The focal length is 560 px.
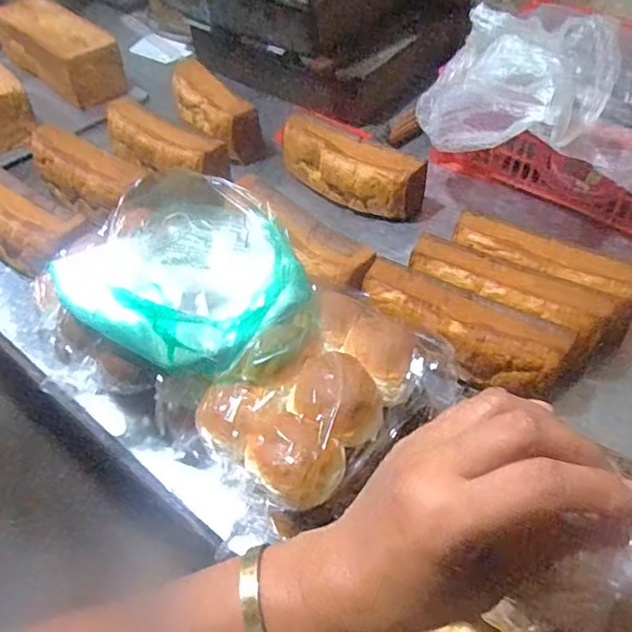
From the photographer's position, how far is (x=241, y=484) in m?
0.41

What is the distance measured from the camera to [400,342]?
0.47m

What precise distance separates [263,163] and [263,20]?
0.776ft

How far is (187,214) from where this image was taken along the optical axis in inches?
18.36

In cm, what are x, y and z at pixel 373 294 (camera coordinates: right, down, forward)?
(6.0, -2.3, 58.7)

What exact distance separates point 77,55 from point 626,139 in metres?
0.80

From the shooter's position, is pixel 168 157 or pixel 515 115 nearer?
pixel 515 115

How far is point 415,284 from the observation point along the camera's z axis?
1.941 feet

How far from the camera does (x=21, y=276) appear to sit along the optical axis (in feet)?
2.31

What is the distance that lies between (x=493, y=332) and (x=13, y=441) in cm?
145.9

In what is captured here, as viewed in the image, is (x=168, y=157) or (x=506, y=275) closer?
(x=506, y=275)

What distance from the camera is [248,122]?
0.84m

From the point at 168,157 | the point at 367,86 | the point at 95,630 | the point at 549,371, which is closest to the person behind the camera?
the point at 95,630

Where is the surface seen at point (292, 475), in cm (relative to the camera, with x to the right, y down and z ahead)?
(-1.6, 11.1, 39.2)

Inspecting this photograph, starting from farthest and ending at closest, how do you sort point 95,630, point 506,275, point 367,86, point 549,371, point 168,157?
point 367,86
point 168,157
point 506,275
point 549,371
point 95,630

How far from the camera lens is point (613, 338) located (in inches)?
24.31

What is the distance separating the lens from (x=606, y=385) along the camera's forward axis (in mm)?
604

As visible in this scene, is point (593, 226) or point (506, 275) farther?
point (593, 226)

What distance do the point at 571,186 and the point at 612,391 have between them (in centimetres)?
30.8

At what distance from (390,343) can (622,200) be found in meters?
0.47

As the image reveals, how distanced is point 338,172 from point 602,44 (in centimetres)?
34.5

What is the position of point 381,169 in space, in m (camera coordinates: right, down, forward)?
(0.086, -0.194, 0.742)

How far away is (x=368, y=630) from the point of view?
229mm
